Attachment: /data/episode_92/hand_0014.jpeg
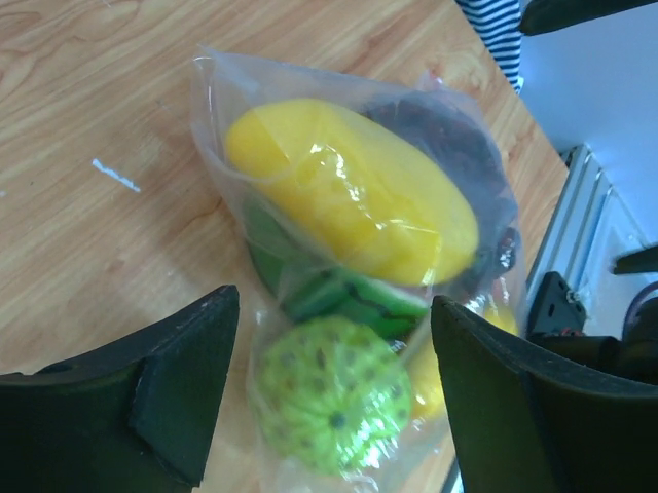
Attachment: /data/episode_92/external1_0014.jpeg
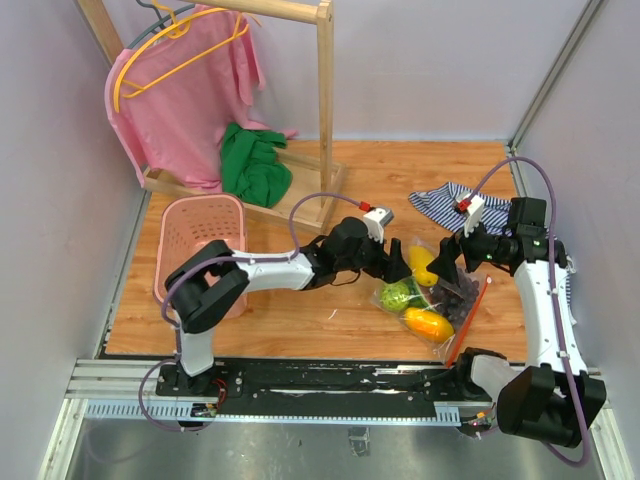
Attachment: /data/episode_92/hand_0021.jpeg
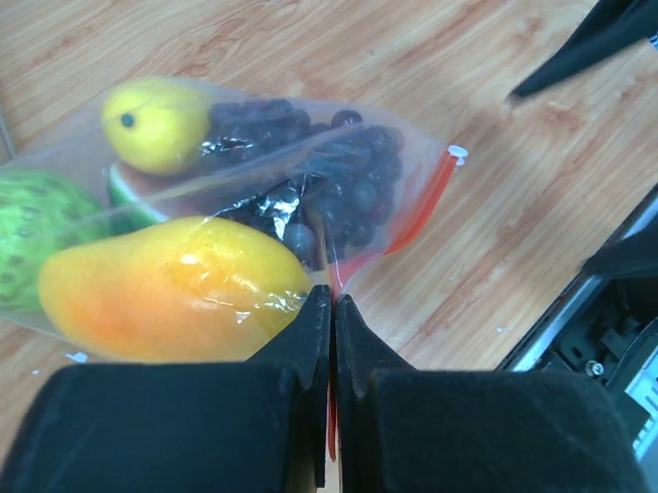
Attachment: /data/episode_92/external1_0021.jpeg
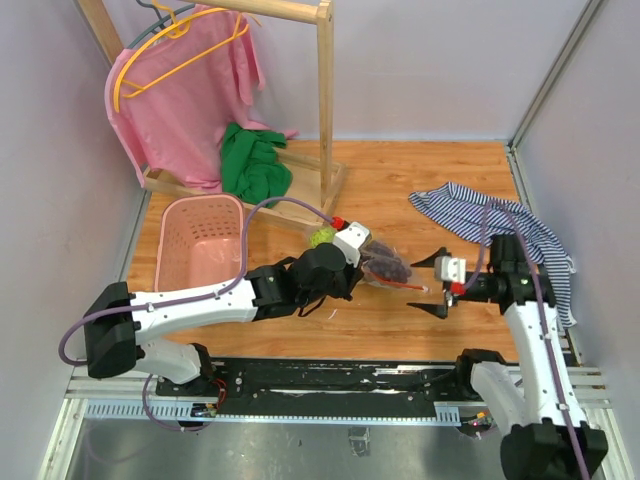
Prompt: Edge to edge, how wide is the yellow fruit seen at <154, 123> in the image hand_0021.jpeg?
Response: My estimate is 0.06 metres.

